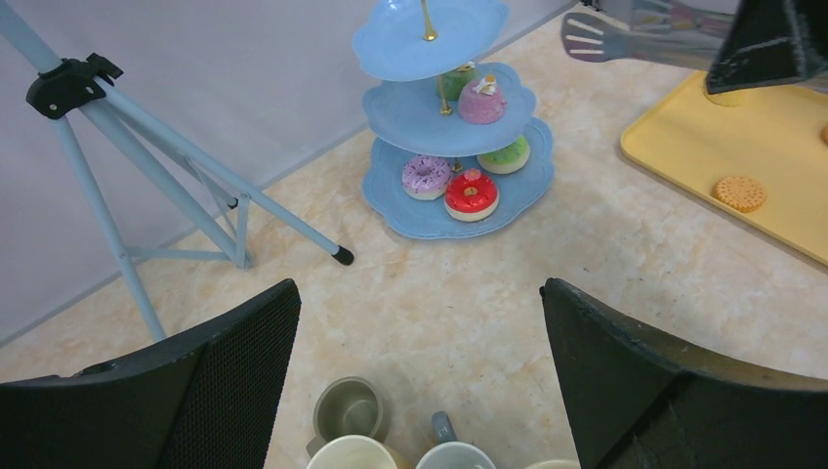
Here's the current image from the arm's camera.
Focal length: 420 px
Estimate how far from the lens the small grey mug at (x=351, y=412) is.

It's roughly 426 millimetres from the lens.

need to line the fingers up with the small grey mug at (x=351, y=412), which way, left or right?

Looks like left.

